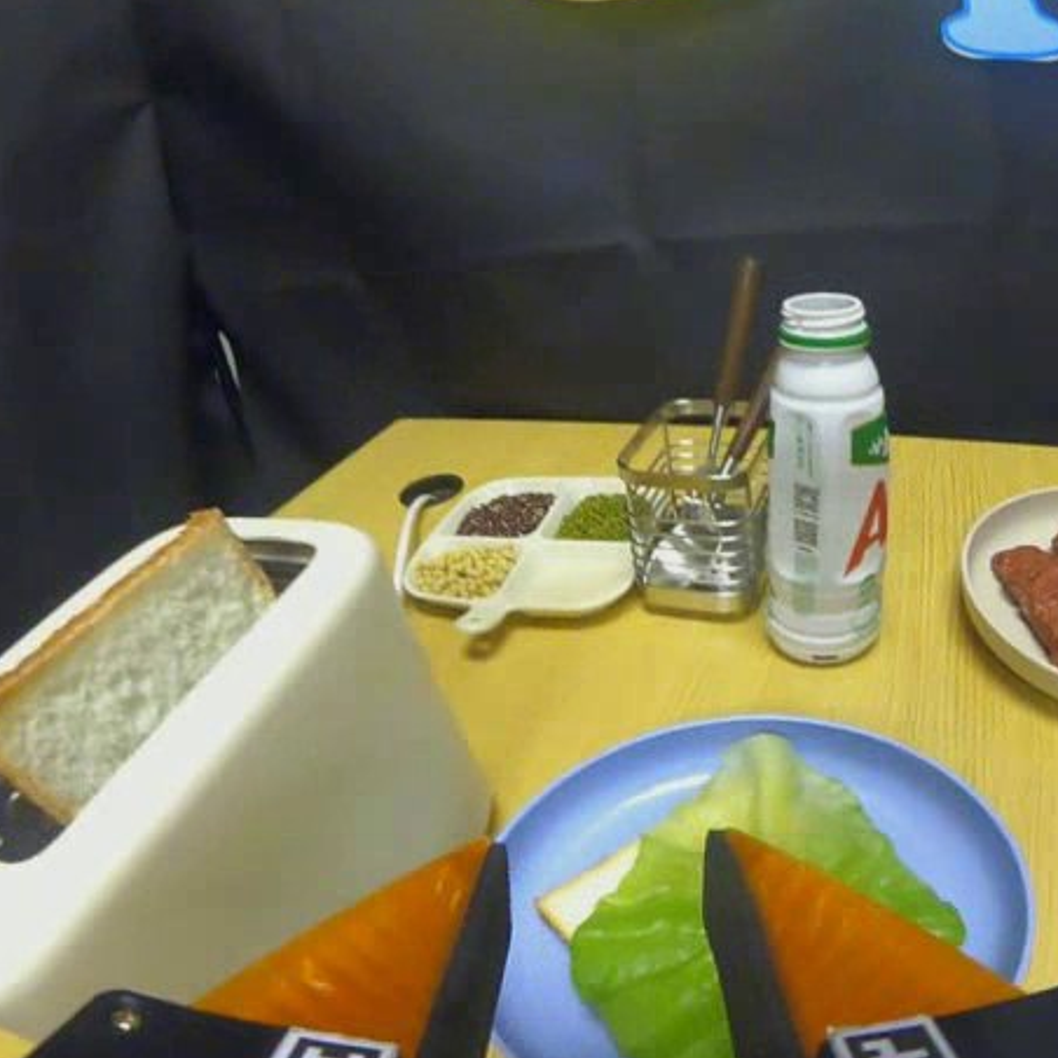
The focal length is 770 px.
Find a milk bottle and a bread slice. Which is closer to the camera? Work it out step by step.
Milk bottle: at (827, 478), depth ≈ 33.4 cm
Bread slice: at (118, 668), depth ≈ 18.4 cm
Depths: 18.4 < 33.4
Answer: bread slice
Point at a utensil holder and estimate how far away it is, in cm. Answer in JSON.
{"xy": [694, 534], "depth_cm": 43.3}
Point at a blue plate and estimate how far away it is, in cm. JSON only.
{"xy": [956, 832], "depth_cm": 26.3}
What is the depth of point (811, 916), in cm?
10.6
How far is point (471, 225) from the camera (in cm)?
68.4
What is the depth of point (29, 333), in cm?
64.6
